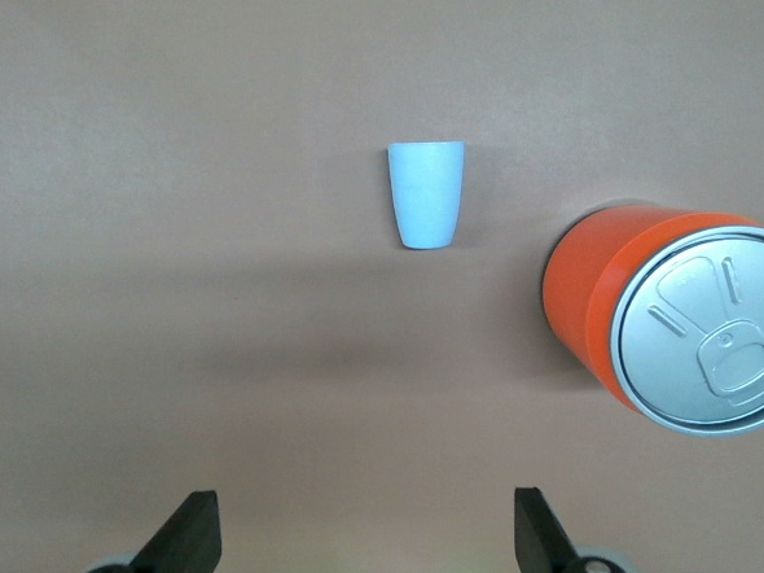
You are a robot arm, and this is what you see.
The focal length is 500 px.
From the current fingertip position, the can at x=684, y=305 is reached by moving 22.3 cm right, 4.1 cm up and 20.9 cm forward.
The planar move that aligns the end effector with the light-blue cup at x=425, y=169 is 3.8 cm right and 16.1 cm up.
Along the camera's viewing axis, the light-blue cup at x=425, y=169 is 48.6 cm out.
